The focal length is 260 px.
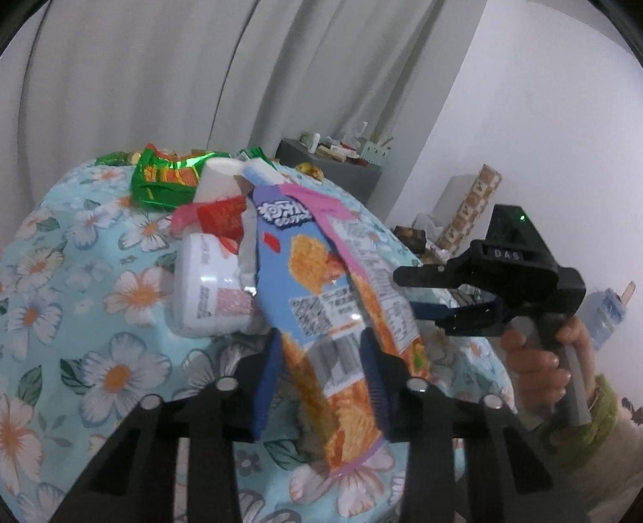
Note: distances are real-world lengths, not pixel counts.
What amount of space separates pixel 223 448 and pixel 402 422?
0.051 m

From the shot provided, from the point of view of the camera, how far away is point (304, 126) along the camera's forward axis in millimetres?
1358

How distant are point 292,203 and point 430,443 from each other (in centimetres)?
16.8

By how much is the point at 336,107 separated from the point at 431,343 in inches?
60.06

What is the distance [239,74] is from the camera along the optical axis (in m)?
0.880

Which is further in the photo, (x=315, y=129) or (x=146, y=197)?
(x=315, y=129)

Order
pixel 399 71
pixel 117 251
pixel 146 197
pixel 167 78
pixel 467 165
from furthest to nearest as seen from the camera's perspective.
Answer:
pixel 467 165 > pixel 399 71 > pixel 167 78 > pixel 146 197 > pixel 117 251

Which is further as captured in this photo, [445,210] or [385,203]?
[445,210]

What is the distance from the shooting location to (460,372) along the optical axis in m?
0.217

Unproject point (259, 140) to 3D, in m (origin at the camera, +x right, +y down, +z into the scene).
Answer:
(-0.309, -0.612, 1.180)

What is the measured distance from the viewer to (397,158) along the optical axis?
153.3 cm

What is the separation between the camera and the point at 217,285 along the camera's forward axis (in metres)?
0.126

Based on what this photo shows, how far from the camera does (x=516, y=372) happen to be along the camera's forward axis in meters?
0.144

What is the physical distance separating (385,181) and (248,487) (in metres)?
1.721

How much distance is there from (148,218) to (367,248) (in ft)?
0.764

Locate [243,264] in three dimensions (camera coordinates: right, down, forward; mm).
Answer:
(-43, 2, 138)

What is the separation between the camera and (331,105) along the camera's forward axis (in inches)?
53.14

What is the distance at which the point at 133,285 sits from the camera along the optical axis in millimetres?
164

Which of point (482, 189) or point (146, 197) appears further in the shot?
point (482, 189)

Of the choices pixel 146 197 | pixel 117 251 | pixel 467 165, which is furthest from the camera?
pixel 467 165

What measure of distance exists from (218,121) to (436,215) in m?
1.758

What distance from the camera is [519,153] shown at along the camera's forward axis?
1338mm

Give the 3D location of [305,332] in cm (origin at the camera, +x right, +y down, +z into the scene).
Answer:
(-0.8, 3.6, 12.8)
